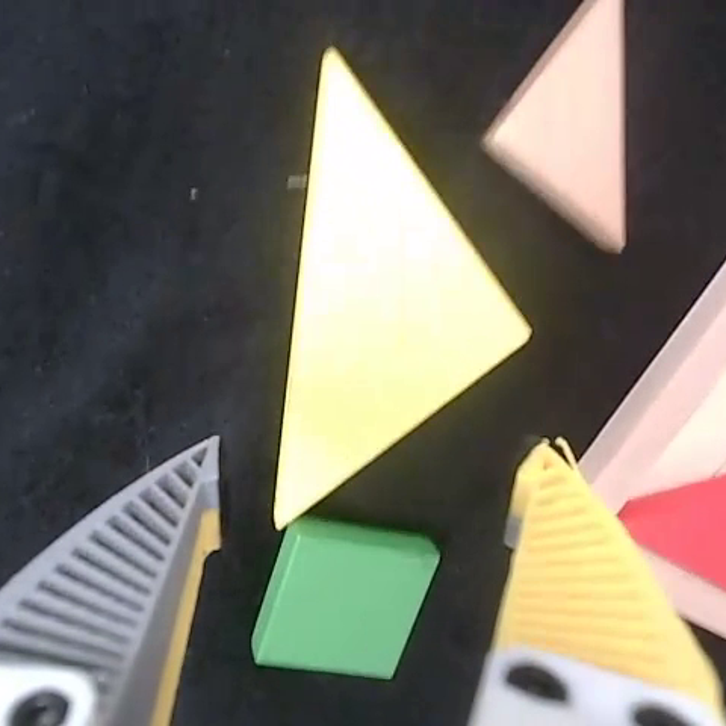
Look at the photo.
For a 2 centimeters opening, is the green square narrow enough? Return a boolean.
false
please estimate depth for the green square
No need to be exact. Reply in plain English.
The distance from the camera to the green square is 15 centimeters.
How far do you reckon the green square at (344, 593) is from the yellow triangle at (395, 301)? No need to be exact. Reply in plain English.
Taking depth into account, the green square and the yellow triangle at (395, 301) are 7 centimeters apart.
